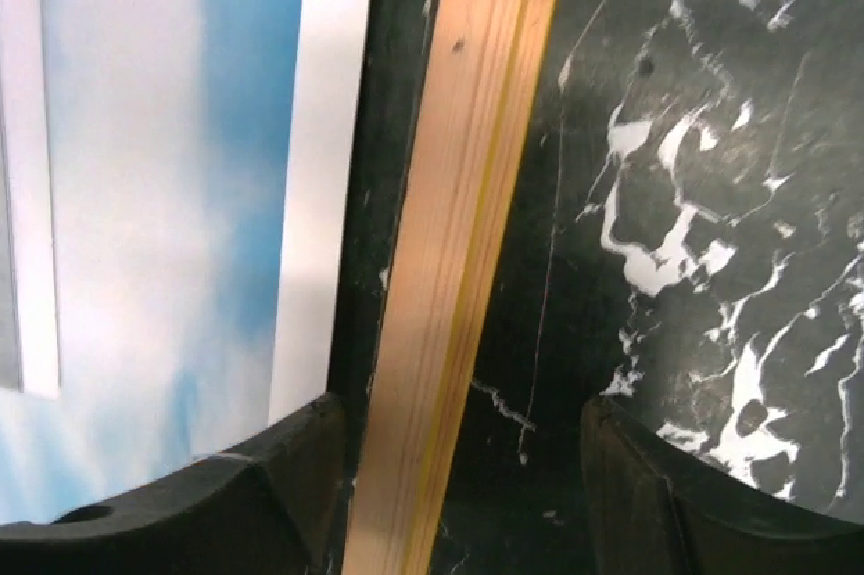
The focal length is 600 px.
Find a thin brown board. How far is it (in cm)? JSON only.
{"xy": [491, 33], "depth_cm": 12.8}
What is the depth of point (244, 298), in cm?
15.1
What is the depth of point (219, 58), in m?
0.14
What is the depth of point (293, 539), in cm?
11.0
